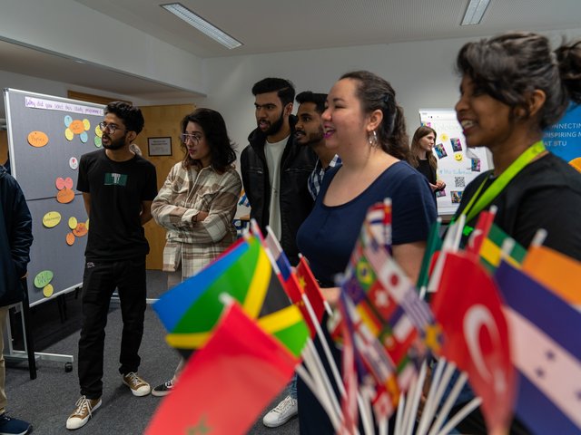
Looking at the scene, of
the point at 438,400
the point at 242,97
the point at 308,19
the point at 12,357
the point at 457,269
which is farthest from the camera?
the point at 242,97

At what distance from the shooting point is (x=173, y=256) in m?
2.34

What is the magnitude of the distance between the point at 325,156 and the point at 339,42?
355 cm

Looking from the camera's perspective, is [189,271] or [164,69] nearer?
[189,271]

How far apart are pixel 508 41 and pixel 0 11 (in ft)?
11.0

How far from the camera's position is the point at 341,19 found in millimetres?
4215

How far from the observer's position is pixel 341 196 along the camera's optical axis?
4.16 ft

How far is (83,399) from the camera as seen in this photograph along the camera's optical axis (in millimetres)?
2334

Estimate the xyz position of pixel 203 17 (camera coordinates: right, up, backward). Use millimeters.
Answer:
(-825, 1906, -4055)

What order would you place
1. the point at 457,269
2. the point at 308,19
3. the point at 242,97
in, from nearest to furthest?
the point at 457,269
the point at 308,19
the point at 242,97

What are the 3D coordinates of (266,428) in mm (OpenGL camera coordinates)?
(-127, -1113, -2246)

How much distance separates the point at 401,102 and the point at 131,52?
123 inches

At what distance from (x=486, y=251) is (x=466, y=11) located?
4.30 meters

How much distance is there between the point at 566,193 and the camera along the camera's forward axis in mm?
739

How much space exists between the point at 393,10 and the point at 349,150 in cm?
333

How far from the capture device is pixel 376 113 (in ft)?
4.30

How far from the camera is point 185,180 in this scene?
2.41 metres

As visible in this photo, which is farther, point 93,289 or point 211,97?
point 211,97

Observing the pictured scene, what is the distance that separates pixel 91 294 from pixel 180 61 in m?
3.72

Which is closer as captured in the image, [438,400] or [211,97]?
[438,400]

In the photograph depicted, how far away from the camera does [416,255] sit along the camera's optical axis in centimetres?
108

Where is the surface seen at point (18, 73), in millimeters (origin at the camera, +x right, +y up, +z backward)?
(-2596, 1374, -4066)

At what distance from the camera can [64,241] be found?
3328mm
